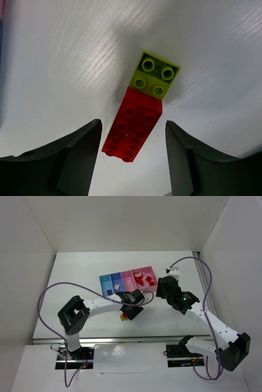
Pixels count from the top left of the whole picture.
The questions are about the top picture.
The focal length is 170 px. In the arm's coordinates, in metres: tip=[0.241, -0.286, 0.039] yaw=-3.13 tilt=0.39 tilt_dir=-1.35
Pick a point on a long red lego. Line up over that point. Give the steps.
Long red lego: at (134, 129)
Going straight down, the gripper lands at: (131, 123)
Error right in the picture ≈ 0.003 m
Error up in the picture ≈ 0.002 m
Picture right, in the arm's axes = (cos(yaw), sin(yaw)) = (cos(-3.13), sin(-3.13)) = (-1.000, -0.012)
Picture up, in the arm's axes = (-sin(yaw), cos(yaw)) = (0.012, -1.000)
Move = error right × picture right + error up × picture up = 0.003 × (-1.000, -0.012) + 0.002 × (0.012, -1.000) = (-0.003, -0.002) m
New position = tip + move = (0.241, -0.286) + (-0.003, -0.002) = (0.238, -0.288) m
Distance to move = √((-0.003)² + (-0.002)²) = 0.004 m
Already lined up (within 0.02 m)? 0.004 < 0.02, so yes
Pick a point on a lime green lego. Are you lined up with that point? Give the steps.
Lime green lego: at (155, 73)
Going straight down, the gripper lands at: (131, 123)
Error right in the picture ≈ 0.019 m
Error up in the picture ≈ 0.044 m
Picture right, in the arm's axes = (cos(yaw), sin(yaw)) = (cos(-3.13), sin(-3.13)) = (-1.000, -0.012)
Picture up, in the arm's axes = (-sin(yaw), cos(yaw)) = (0.012, -1.000)
Move = error right × picture right + error up × picture up = 0.019 × (-1.000, -0.012) + 0.044 × (0.012, -1.000) = (-0.018, -0.044) m
New position = tip + move = (0.241, -0.286) + (-0.018, -0.044) = (0.223, -0.330) m
Distance to move = √((-0.018)² + (-0.044)²) = 0.048 m
Lined up (within 0.02 m)? 0.048 ≥ 0.02, so no
